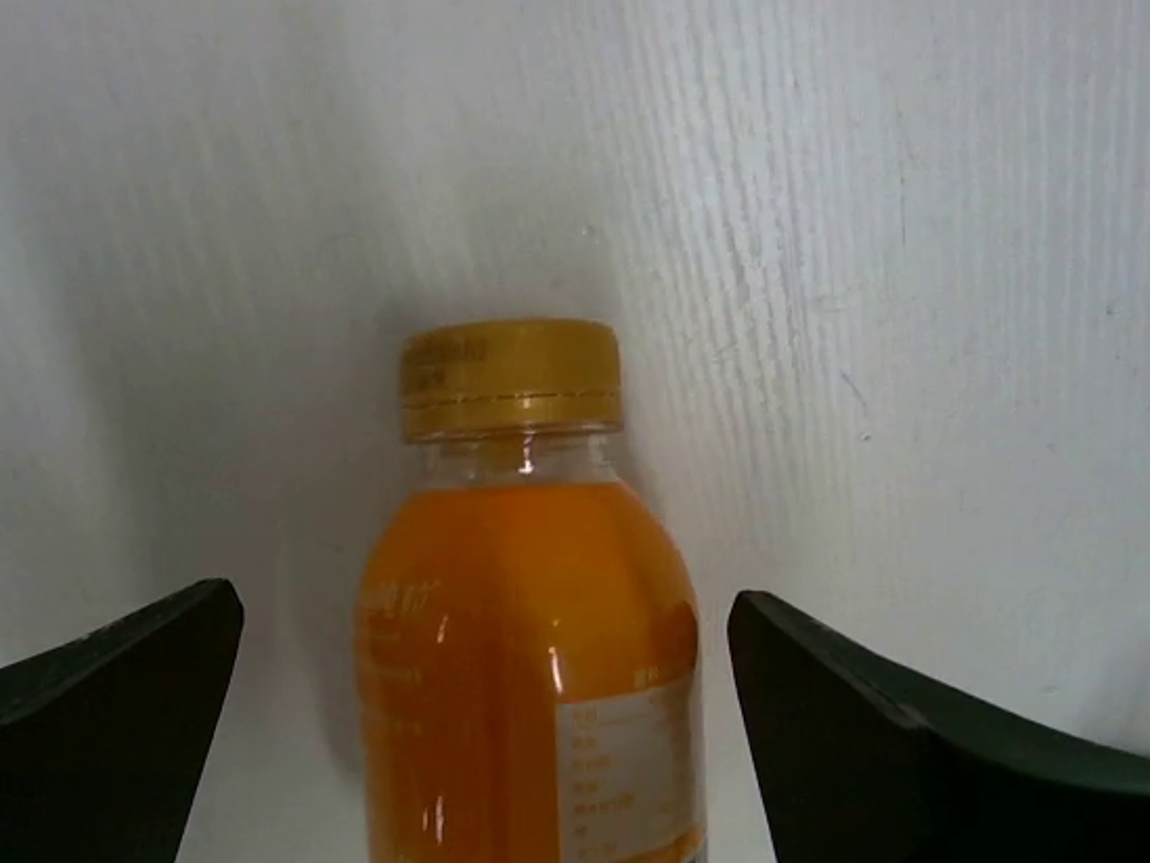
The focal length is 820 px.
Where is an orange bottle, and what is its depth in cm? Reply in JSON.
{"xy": [531, 713], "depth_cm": 12.1}
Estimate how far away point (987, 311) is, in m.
0.167
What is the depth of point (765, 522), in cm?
18.2
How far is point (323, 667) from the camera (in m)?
0.192
